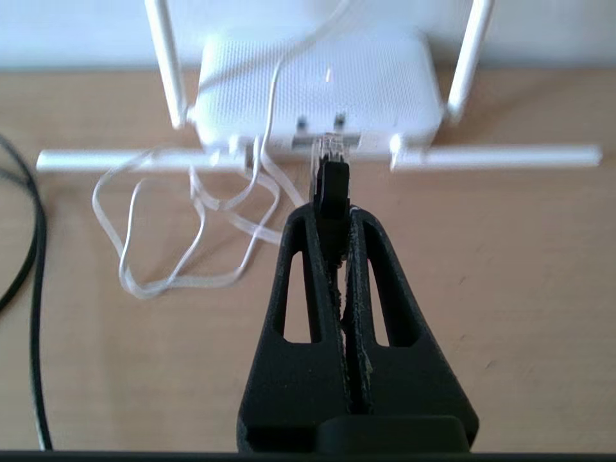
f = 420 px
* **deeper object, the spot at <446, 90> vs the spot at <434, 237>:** the spot at <446, 90>
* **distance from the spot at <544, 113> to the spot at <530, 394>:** 253 millimeters
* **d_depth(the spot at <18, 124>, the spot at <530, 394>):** 105 millimeters
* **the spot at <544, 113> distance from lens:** 386 millimeters
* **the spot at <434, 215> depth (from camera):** 332 millimeters
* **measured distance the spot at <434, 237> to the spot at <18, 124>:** 379 millimeters
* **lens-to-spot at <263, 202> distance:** 339 millimeters
